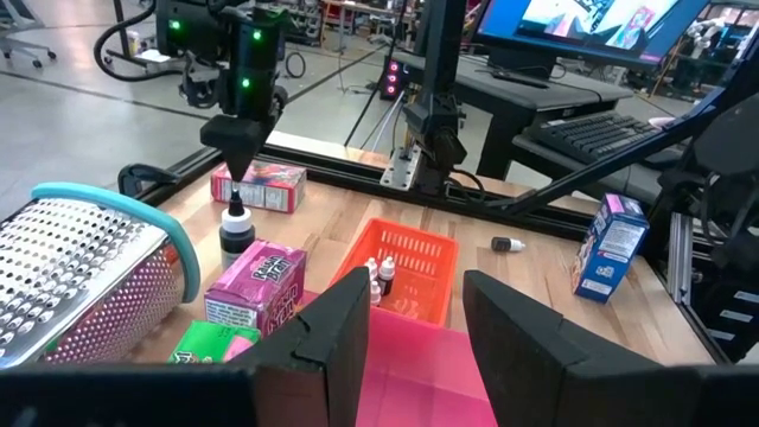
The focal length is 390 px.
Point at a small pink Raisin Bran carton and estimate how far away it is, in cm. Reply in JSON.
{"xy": [254, 295], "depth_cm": 24.5}
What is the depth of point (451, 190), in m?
0.680
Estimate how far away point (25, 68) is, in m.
3.441
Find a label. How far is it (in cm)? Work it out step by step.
Position in the image: (623, 236)
Opposite edges: (615, 253), (629, 224)
Size in the image = √((629 − 615)² + (253 − 224)²) = 32 px
True size ≈ 3.8 cm
Distance = focal length × true size / size in the image = 390 × 3.8 / 32 = 46.3 cm
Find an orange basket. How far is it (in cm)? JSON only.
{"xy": [422, 250], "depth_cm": 47.7}
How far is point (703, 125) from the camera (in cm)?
50.9
